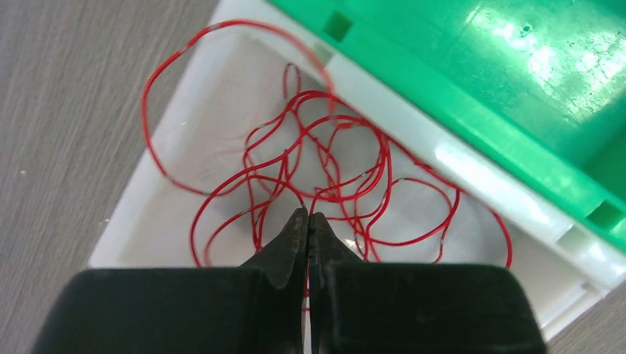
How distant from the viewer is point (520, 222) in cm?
9.0

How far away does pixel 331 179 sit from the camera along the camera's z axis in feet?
0.575

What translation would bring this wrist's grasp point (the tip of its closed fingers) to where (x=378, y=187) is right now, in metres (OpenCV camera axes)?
(0.038, -0.013, 0.022)

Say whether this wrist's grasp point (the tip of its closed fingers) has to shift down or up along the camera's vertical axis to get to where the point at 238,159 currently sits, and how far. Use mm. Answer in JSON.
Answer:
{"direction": "up", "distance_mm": 29}

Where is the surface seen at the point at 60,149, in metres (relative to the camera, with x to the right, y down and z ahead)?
(-0.171, -0.020, 0.215)

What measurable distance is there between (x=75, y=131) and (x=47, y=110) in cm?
2.4

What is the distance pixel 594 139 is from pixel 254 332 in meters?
0.181

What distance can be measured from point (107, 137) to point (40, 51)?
0.228ft

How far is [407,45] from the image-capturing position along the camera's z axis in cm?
15.6

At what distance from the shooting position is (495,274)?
3.5 cm

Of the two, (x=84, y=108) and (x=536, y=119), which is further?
(x=84, y=108)

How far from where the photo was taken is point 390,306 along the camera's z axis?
32mm

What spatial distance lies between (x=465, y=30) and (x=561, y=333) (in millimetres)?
167

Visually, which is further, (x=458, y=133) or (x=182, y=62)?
(x=182, y=62)

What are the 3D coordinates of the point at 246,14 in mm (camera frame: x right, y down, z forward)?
(-20, -49, 95)

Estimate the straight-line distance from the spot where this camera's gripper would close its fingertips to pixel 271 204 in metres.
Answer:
0.043

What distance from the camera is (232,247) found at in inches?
7.81

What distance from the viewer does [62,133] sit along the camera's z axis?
21.2cm

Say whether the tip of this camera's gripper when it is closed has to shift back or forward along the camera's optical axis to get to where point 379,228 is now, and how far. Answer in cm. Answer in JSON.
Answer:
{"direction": "forward", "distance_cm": 2.6}

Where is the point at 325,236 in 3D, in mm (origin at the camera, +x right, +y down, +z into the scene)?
(4, 19, 108)

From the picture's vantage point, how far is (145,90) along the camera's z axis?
18.9cm

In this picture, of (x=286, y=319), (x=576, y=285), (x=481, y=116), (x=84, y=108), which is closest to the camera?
(x=286, y=319)

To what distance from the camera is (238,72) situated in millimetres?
107

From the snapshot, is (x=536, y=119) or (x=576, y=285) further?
(x=536, y=119)

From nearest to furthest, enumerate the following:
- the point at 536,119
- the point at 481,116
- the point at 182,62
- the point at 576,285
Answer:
the point at 481,116 → the point at 576,285 → the point at 536,119 → the point at 182,62

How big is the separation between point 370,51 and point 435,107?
2.4 cm

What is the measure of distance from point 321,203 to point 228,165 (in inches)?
2.18
